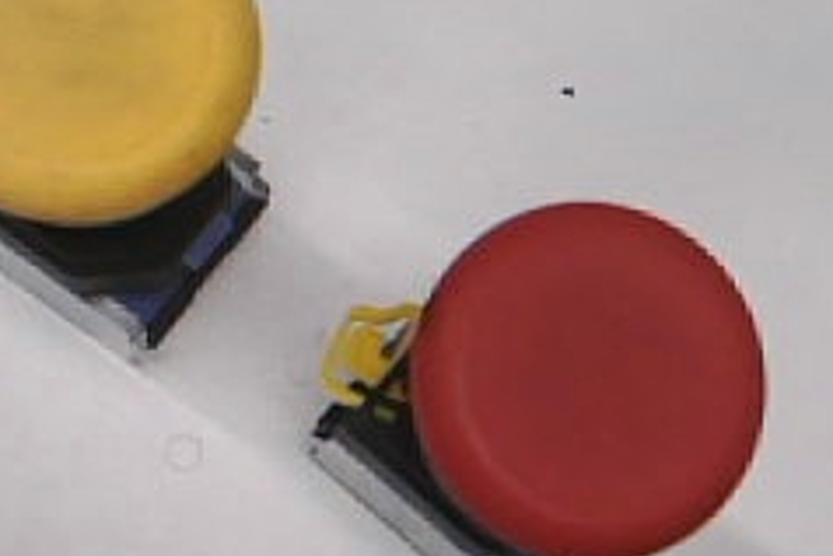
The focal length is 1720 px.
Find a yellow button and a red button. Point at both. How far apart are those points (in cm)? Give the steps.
Yellow button: at (71, 33), depth ≈ 17.5 cm
Red button: at (582, 365), depth ≈ 18.1 cm
Difference across the image ≈ 6.2 cm
Depth difference = 18.1 - 17.5 = 0.6 cm
Distance = sqrt(difference across the image^2 + depth difference^2) = sqrt(6.2^2 + 0.6^2) = 6.2 cm
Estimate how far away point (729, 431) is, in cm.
18.3
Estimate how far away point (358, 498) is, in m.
0.248
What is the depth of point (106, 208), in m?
0.176
